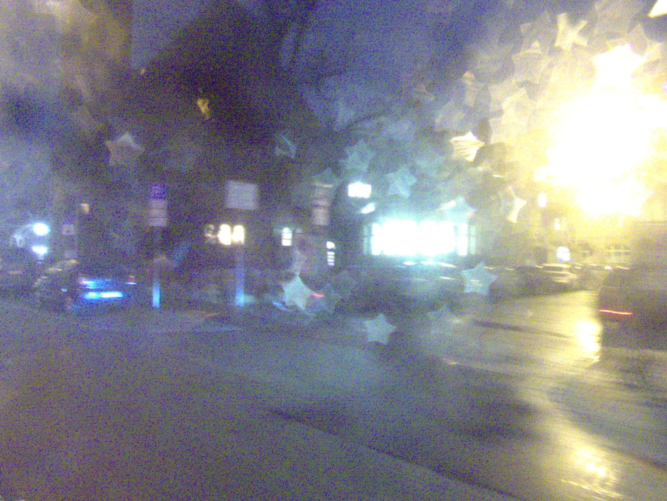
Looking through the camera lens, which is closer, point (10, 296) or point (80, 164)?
point (10, 296)

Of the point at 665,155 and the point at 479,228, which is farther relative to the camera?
the point at 665,155

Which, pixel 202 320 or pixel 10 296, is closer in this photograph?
pixel 202 320

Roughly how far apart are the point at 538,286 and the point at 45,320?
19.9 m

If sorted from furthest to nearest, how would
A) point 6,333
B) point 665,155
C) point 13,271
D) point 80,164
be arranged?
point 665,155, point 80,164, point 13,271, point 6,333

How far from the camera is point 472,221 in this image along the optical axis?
108 ft

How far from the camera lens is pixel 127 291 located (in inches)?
456

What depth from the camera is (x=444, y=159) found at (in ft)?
144

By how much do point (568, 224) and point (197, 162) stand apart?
47.3m

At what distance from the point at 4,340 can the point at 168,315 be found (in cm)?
394

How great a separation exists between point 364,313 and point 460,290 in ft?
11.1

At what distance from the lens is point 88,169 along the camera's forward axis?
31.7m

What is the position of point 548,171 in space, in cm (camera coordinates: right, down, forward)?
(2907, -1030, 5948)

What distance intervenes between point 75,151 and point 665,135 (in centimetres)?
5260

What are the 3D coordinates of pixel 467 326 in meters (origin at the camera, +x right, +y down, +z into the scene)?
(3.16, 1.74, 10.34)

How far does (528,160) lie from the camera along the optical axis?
205ft

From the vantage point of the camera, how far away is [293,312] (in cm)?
1197

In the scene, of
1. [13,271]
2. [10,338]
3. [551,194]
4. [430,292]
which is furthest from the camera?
[551,194]

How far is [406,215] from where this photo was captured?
31937mm

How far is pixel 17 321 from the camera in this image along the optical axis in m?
10.4

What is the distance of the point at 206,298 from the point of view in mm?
13289

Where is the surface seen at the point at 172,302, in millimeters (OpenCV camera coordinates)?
(-5235, 1661, 14144)

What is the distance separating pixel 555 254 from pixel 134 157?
5231cm
